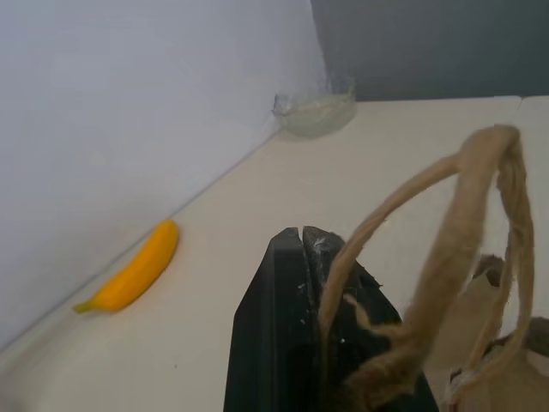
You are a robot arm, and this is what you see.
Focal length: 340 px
<question>Not the pixel distance, the real one: how far is pixel (283, 255) from pixel (141, 239)? Reply in plain English.</question>
<answer>The real-world distance between pixel (283, 255) and pixel (141, 239) is approximately 586 mm.</answer>
<question>How far back from the lens is pixel (141, 239)? Reply in plain English.</question>
<answer>In this image, the depth of pixel (141, 239) is roughly 608 mm.</answer>
<question>Which one is deeper in the image, pixel (329, 32) or pixel (284, 275)? Reply in plain English.</question>
<answer>Checking pixel (284, 275) against pixel (329, 32), the farther from the camera turns out to be pixel (329, 32).</answer>
<question>Please verify whether the lens is less than 500 mm from pixel (202, 177). Reply YES or NO.</question>
<answer>NO</answer>
<question>So how far away from us is pixel (397, 372) in this picture? Reply in plain English.</question>
<answer>Along the camera's viewing axis, pixel (397, 372) is 63 mm out.</answer>
<question>Can you tell how far pixel (283, 255) is from the camera? Reply in plain English.</question>
<answer>The photo places pixel (283, 255) at a depth of 76 mm.</answer>
